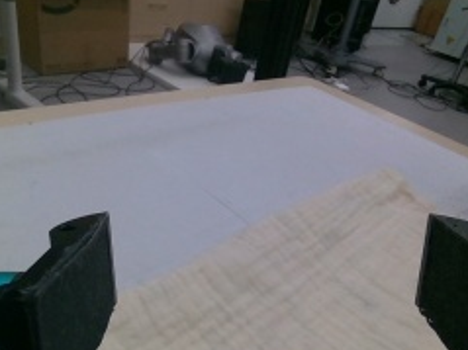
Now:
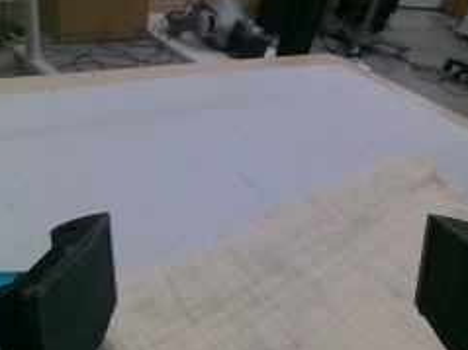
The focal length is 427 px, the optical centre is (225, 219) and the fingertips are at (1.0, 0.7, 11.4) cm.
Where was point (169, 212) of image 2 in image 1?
[145, 236]
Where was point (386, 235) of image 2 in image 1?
[356, 248]
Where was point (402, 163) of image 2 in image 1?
[370, 178]
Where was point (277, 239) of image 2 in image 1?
[248, 257]
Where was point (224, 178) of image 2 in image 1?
[199, 201]
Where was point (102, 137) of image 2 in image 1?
[81, 167]
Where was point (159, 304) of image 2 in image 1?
[134, 325]
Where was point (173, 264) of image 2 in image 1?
[147, 286]
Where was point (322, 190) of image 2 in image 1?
[292, 208]
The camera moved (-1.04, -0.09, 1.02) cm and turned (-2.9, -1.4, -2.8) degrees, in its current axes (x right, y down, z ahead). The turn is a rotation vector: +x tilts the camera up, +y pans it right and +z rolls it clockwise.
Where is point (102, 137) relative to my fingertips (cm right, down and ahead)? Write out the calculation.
Match in image 1: (81, 167)
Lens distortion: small
With the camera's turn undone = (81, 167) rotated by (2.9, 1.4, 2.8) degrees = (95, 139)
Disparity in x = 95 - 102 = -7 px, too small to triangulate
Estimated depth ≈ 31.1 cm
Right of the camera = (x - centre x) * depth / focal length = (102 - 225) * 31.1 / 427 = -9.0 cm
Down from the camera = (y - centre y) * depth / focal length = (137 - 219) * 31.1 / 427 = -6.0 cm
From the fingertips = (right, down, depth) - fingertips = (-9.0, -6.0, 31.1) - (1.0, 0.7, 11.4) = (-10.0, -6.7, 19.7) cm
Between the fingers? no
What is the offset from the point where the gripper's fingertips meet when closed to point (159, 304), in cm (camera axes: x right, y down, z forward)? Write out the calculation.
Match in image 1: (134, 325)
Lens distortion: small
With the camera's turn undone = (134, 325) rotated by (2.9, 1.4, 2.8) degrees = (141, 298)
Disparity in x = 141 - 159 = -18 px
Pixels from centre = 141 - 225 = -84 px
Depth = (focal length * move right - pixels from centre * move ahead) / disparity = (427 * (-1.04) - (-84) * 1.02) / (-18) = (-444.08 - (-85.68)) / (-18) = -358.4 / (-18) = 19.9 cm
Right of the camera = (x - centre x) * depth / focal length = (159 - 225) * 19.9 / 427 = -3.1 cm
Down from the camera = (y - centre y) * depth / focal length = (304 - 219) * 19.9 / 427 = 4.0 cm
From the fingertips = (right, down, depth) - fingertips = (-3.1, 4.0, 19.9) - (1.0, 0.7, 11.4) = (-4.1, 3.3, 8.5) cm
Between the fingers? no
